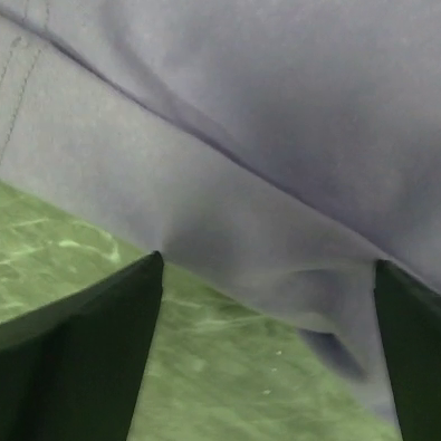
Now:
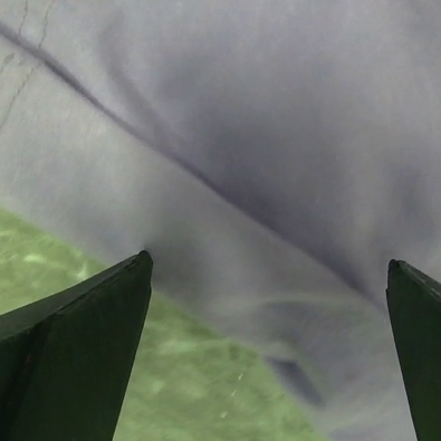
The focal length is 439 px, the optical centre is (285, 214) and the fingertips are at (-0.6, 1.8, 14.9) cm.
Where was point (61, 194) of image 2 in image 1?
[81, 174]
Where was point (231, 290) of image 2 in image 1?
[258, 261]
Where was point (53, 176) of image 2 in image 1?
[71, 157]
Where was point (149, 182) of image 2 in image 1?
[165, 156]
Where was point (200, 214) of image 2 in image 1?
[220, 185]
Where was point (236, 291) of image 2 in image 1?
[262, 262]
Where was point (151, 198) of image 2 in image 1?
[168, 171]
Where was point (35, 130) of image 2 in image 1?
[48, 111]
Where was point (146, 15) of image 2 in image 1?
out of view
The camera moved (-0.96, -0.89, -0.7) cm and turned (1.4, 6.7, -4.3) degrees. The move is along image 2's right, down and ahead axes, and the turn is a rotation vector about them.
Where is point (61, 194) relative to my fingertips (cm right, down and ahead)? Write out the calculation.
In image 1: (81, 174)
Lens distortion: small
Corrected for the turn = (81, 174) rotated by (-1.4, -6.7, 4.3) degrees = (19, 164)
Shift in x = 19 - 61 = -42 px
Pixels from centre = 19 - 285 = -266 px
Depth = (focal length * move right - pixels from centre * move ahead) / shift = (439 * (-0.96) - (-266) * (-0.7)) / (-42) = (-421.44 - 186.2) / (-42) = -607.64 / (-42) = 14.5 cm
Right of the camera = (x - centre x) * depth / focal length = (61 - 285) * 14.5 / 439 = -7.4 cm
Down from the camera = (y - centre y) * depth / focal length = (194 - 214) * 14.5 / 439 = -0.7 cm
Offset = (right, down, depth) - fingertips = (-7.4, -0.7, 14.5) - (-0.6, 1.8, 14.9) = (-6.8, -2.5, -0.4) cm
If I closed now, would that point be between the fingertips? no
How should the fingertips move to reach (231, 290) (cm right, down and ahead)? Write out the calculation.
In image 1: (258, 261)
Lens distortion: small
Corrected for the turn = (258, 261) rotated by (-1.4, -6.7, 4.3) degrees = (202, 269)
Shift in x = 202 - 231 = -29 px
Pixels from centre = 202 - 285 = -83 px
Depth = (focal length * move right - pixels from centre * move ahead) / shift = (439 * (-0.96) - (-83) * (-0.7)) / (-29) = (-421.44 - 58.1) / (-29) = -479.54 / (-29) = 16.5 cm
Right of the camera = (x - centre x) * depth / focal length = (231 - 285) * 16.5 / 439 = -2.0 cm
Down from the camera = (y - centre y) * depth / focal length = (290 - 214) * 16.5 / 439 = 2.9 cm
Offset = (right, down, depth) - fingertips = (-2.0, 2.9, 16.5) - (-0.6, 1.8, 14.9) = (-1.4, 1.1, 1.6) cm
If I closed now, would that point be between the fingertips? no
